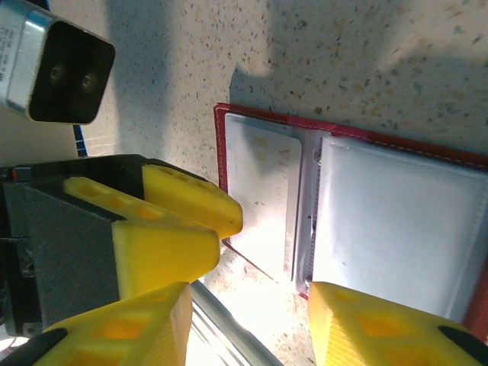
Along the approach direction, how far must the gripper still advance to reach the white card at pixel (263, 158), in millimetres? About 80 millimetres
